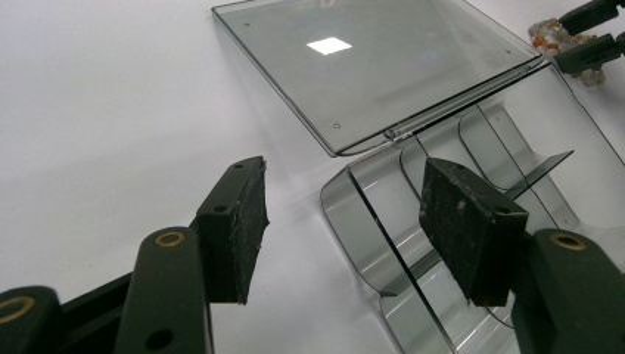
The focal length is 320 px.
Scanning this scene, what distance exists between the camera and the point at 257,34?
197mm

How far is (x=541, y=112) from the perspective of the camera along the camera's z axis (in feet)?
0.75

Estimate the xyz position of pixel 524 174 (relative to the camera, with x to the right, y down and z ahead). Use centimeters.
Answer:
(15.5, -0.2, 23.2)

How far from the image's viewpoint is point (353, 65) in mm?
214

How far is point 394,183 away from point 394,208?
0.051ft

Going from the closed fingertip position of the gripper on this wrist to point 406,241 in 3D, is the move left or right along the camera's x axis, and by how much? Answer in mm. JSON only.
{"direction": "right", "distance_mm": 44}

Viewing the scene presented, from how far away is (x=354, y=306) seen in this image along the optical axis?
0.16m

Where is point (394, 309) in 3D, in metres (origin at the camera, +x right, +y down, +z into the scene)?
(0.043, 0.069, 0.167)

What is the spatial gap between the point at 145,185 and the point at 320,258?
9.3 centimetres

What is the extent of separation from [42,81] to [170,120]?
5.8 cm

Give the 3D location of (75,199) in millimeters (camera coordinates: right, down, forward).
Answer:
(-104, 10, 139)

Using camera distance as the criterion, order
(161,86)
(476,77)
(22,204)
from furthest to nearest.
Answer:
1. (476,77)
2. (161,86)
3. (22,204)

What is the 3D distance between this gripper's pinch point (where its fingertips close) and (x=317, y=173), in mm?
70

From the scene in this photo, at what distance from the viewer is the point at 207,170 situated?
0.16m

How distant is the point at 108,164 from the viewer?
5.81 inches

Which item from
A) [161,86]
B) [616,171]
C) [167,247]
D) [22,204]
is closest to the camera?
[167,247]

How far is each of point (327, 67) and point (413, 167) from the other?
0.09m

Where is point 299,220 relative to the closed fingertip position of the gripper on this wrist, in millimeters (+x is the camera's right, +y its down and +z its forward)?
(-17, 21, 57)

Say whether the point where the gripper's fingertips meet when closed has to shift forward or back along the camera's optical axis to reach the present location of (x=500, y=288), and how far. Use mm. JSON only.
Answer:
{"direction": "back", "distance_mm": 35}

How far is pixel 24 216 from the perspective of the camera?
0.13m

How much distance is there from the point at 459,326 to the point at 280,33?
0.670ft

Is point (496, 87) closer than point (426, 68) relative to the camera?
Yes

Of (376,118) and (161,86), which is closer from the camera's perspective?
(161,86)

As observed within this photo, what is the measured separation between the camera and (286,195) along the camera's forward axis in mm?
171

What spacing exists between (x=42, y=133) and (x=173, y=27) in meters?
0.09

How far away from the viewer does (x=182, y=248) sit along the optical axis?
0.07 metres
